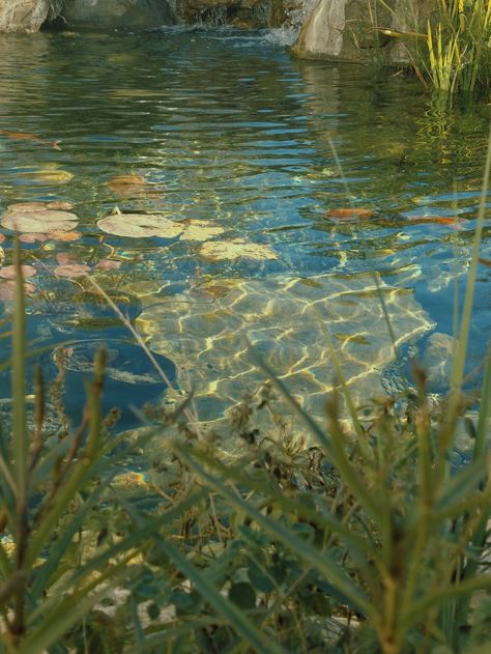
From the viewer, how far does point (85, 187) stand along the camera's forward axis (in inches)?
229

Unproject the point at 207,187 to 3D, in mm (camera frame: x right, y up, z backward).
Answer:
(-246, 910, -5848)

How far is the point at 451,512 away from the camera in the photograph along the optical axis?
2.57 feet

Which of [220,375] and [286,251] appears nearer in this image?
[220,375]

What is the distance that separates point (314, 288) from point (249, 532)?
2976 millimetres

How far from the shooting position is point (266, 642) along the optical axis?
91 centimetres

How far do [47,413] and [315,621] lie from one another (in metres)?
1.91

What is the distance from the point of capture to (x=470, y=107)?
8539 mm

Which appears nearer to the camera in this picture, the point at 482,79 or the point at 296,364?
the point at 296,364

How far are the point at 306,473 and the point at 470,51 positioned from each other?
7.50m

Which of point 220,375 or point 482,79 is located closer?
point 220,375

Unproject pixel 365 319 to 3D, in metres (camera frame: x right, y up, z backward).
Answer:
(0.52, 0.03, -3.90)

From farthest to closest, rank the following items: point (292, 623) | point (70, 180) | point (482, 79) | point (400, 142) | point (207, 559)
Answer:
point (482, 79) → point (400, 142) → point (70, 180) → point (207, 559) → point (292, 623)

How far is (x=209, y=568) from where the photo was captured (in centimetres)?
124

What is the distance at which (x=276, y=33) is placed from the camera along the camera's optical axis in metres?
14.8

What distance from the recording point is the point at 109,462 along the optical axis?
45.6 inches

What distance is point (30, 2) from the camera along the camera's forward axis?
15289 mm

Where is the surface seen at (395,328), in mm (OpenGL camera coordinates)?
(636, -4, -3818)

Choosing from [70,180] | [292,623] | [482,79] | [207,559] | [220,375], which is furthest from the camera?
[482,79]

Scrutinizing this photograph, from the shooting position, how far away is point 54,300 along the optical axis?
4051mm

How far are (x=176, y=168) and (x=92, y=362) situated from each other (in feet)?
10.0

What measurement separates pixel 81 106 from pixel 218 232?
4377 mm

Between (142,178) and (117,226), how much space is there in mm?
1188
